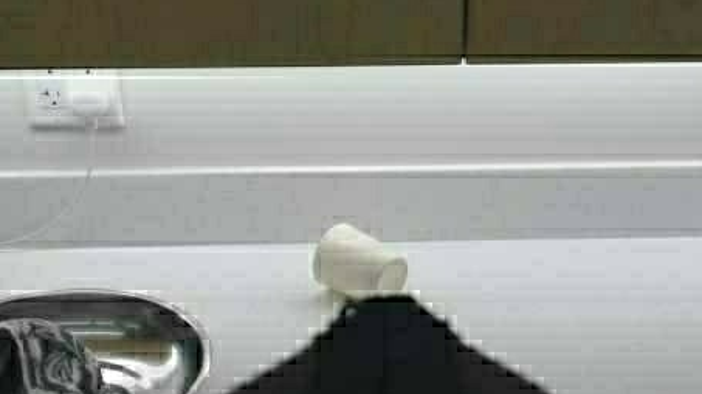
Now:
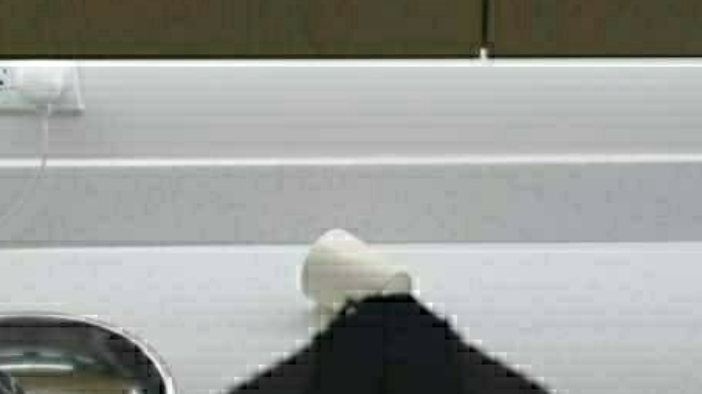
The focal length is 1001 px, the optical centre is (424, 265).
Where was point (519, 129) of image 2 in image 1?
[502, 138]
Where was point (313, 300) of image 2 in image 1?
[325, 285]
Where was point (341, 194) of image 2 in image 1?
[348, 196]
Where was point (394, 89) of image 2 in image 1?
[393, 104]
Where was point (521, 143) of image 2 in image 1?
[503, 151]
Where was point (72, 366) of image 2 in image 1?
[122, 332]
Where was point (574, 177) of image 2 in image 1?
[549, 180]
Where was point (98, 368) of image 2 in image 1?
[145, 332]
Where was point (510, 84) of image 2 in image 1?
[493, 99]
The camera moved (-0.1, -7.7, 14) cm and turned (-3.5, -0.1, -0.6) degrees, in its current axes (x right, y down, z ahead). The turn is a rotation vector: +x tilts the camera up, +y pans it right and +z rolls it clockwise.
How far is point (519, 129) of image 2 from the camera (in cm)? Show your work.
Same point in image 1: (502, 138)
Lens distortion: small
Without the rotation = (502, 138) rotated by (3.5, 0.1, 0.6) degrees = (506, 76)
Shift in y = 76 - 129 = -53 px
Pixels from centre = 76 - 265 = -189 px
Depth = (focal length * move down - pixels from centre * move ahead) / shift = (1001 * (-7.7) - (-189) * 14) / (-53) = (-7707.7 - (-2646)) / (-53) = -5061.7 / (-53) = 95.5 cm
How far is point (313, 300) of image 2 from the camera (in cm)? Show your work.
Same point in image 1: (325, 285)
Lens distortion: small
Without the rotation = (325, 285) rotated by (3.5, 0.1, 0.6) degrees = (327, 223)
Shift in y = 223 - 300 = -77 px
Pixels from centre = 223 - 265 = -42 px
Depth = (focal length * move down - pixels from centre * move ahead) / shift = (1001 * (-7.7) - (-42) * 14) / (-77) = (-7707.7 - (-588)) / (-77) = -7119.7 / (-77) = 92.5 cm
